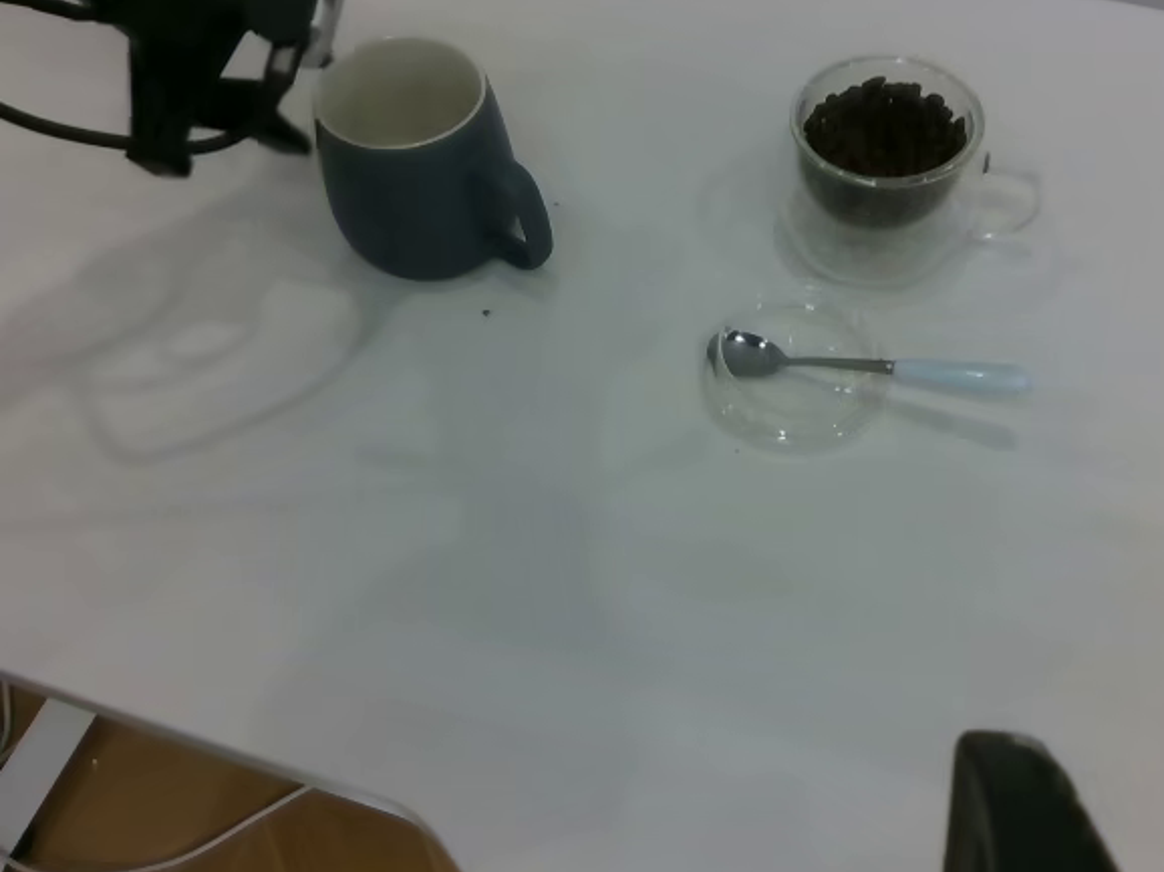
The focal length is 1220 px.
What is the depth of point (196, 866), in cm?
132.0
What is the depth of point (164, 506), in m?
0.548
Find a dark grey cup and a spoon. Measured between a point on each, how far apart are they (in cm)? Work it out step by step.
Dark grey cup: pixel (427, 184), depth ≈ 55.3 cm
Spoon: pixel (750, 355), depth ≈ 58.0 cm
Offset in the image plane ≈ 16.5 cm
Depth offset = 58.0 − 55.3 = 2.7 cm
Straight-line distance = √(offset in the image plane² + depth offset²) = √(16.5² + 2.7²) = 16.7 cm
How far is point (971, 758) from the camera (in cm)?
11.7
